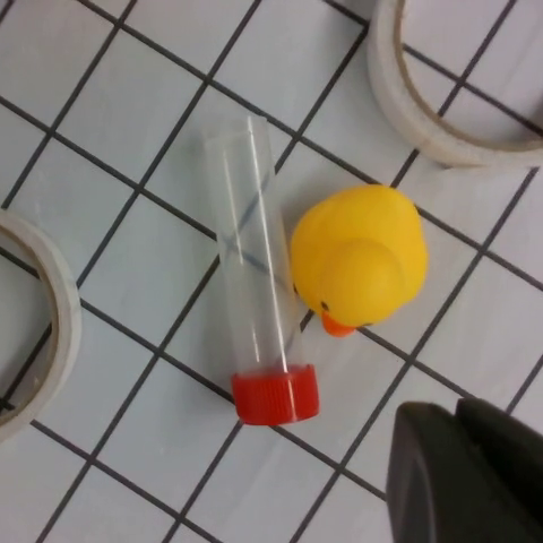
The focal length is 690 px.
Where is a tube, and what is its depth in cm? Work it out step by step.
Location: (255, 284)
Edges: (231, 121), (280, 424)
Apparent size = √((280 - 231)² + (424 - 121)²) = 307 px
Physical size ≈ 11.1 cm
Depth = focal length · physical size / apparent size = 690 · 11.1 / 307 = 24.9 cm
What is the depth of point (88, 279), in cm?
25.6
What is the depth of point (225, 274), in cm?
24.2
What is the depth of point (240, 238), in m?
0.238
